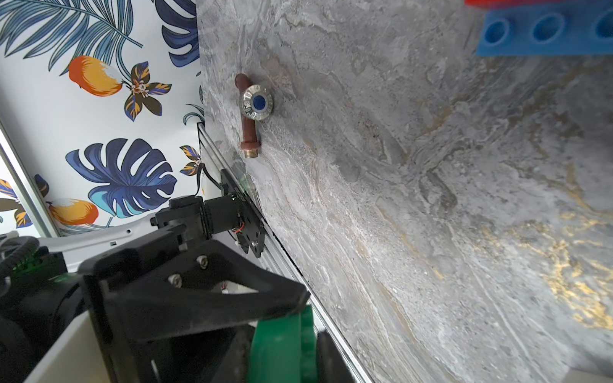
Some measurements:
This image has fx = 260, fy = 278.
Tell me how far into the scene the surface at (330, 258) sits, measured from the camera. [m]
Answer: around 0.282 m
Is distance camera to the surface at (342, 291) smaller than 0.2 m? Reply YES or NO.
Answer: NO
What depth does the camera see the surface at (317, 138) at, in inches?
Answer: around 10.1 in
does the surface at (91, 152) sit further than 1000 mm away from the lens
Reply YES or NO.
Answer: NO
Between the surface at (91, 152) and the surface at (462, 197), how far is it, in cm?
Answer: around 72.9 cm
